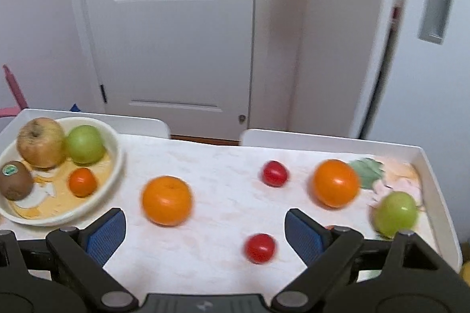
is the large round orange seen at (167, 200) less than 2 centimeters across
no
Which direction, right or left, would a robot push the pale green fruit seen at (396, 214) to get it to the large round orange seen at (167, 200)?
left
